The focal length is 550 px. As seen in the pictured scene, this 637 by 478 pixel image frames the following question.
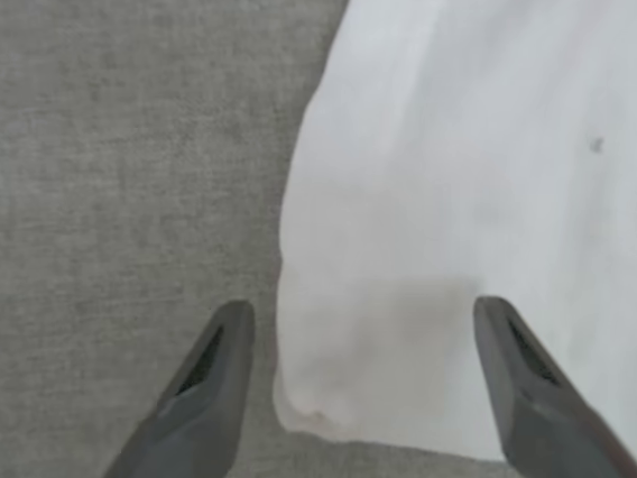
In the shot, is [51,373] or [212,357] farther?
[51,373]

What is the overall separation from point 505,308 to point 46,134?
0.323 feet

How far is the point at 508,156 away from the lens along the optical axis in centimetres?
11.4

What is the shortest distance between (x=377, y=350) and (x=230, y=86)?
2.53 inches

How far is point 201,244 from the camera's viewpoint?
122mm

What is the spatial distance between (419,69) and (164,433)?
84mm

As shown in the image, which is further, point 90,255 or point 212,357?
point 90,255

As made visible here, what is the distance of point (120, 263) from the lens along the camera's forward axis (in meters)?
0.121

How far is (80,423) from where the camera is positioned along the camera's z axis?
12.3 cm

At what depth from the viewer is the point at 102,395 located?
0.404 feet

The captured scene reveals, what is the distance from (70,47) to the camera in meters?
0.118

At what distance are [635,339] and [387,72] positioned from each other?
0.081m

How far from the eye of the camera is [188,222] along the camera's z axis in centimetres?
12.2

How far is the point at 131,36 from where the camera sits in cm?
11.9

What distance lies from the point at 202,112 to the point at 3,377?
6.9 cm

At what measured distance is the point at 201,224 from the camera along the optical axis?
122 mm

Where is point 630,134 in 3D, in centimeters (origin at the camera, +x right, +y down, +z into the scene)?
(7.0, -2.3, 11.7)

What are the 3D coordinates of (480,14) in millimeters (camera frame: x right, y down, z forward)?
(34, -48, 114)

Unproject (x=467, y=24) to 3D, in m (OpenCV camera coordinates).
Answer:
(0.031, -0.045, 0.114)

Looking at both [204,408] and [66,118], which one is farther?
[66,118]

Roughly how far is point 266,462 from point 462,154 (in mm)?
81
